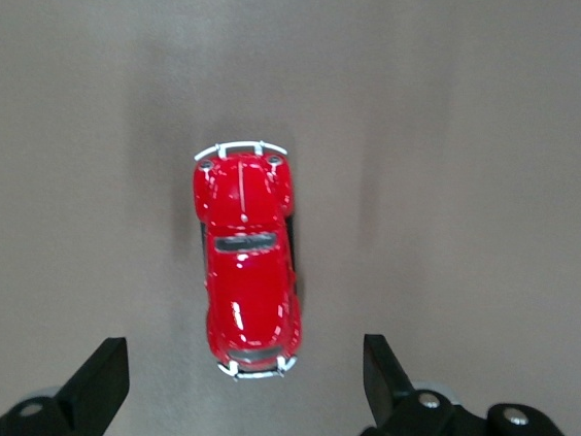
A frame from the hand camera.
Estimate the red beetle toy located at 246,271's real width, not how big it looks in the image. 3.8 cm.
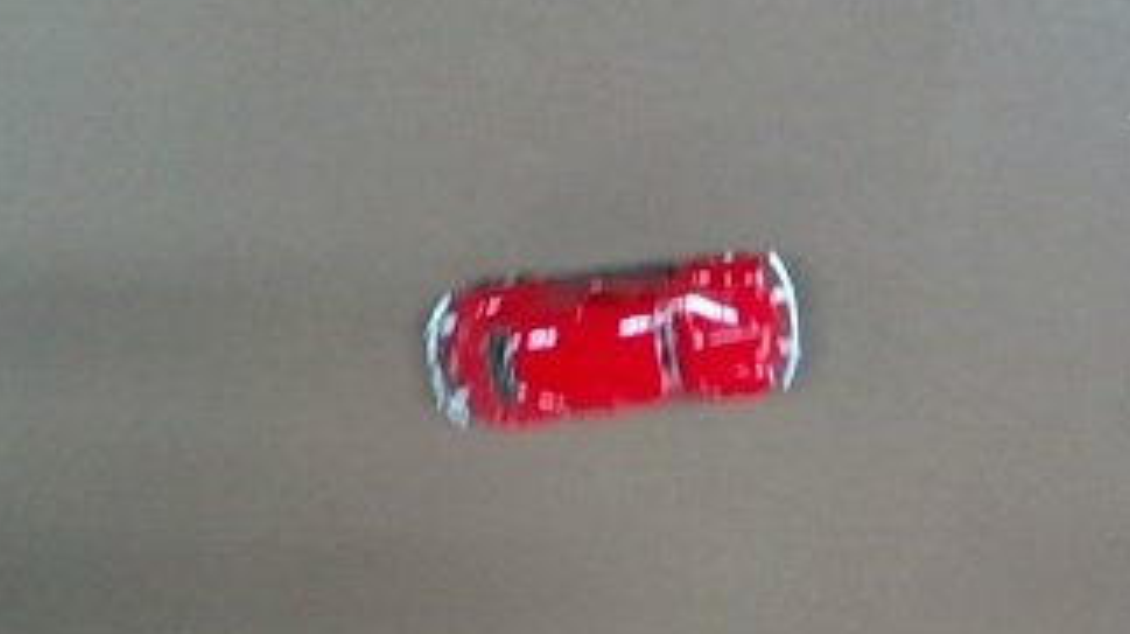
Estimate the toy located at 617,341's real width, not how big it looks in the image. 4.4 cm.
